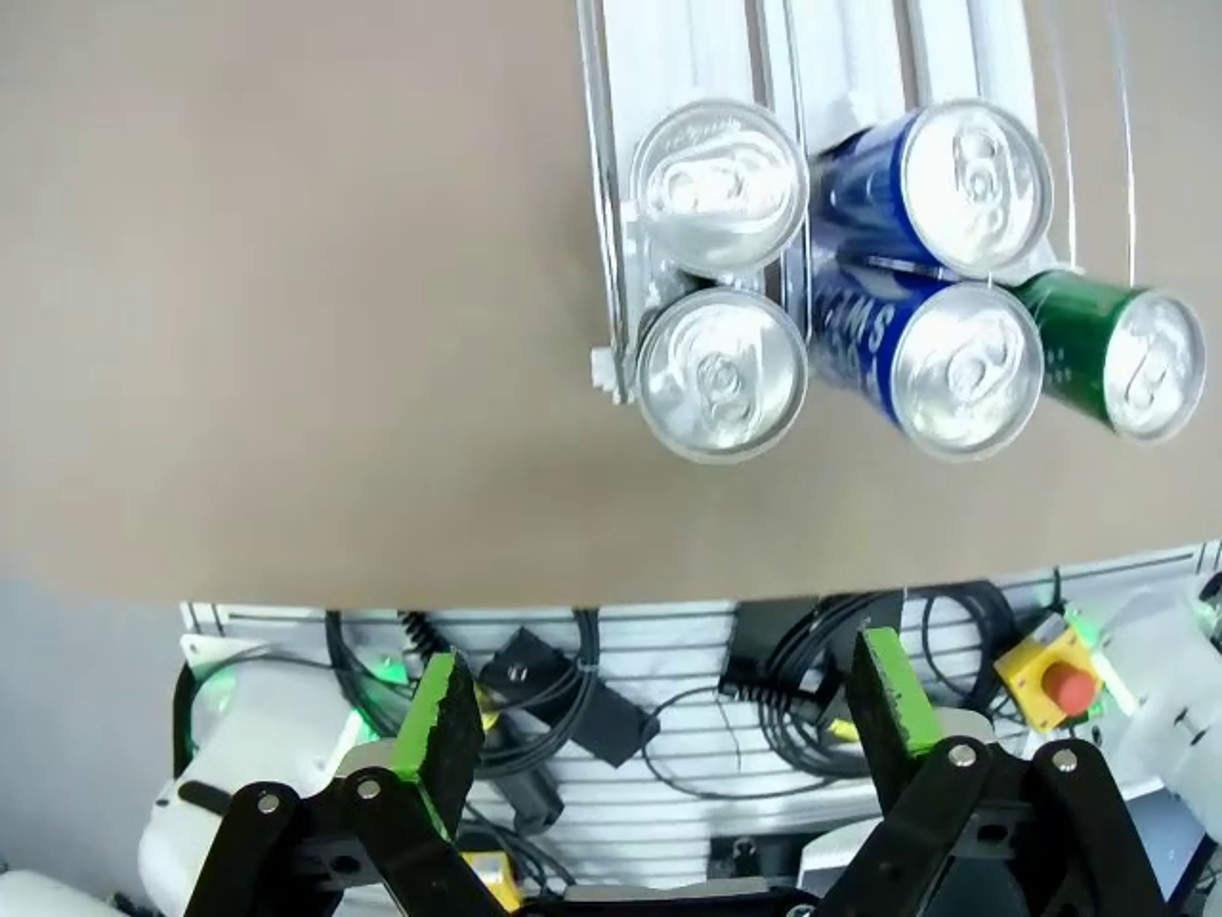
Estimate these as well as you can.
The can at (722,363) is approximately 5.2 centimeters in width.
Between the can at (722,363) and the rack at (837,67), the nearer to the camera turns out to be the can.
The can at (722,363) lies at a distance from the rack at (837,67) of about 18.2 centimeters.
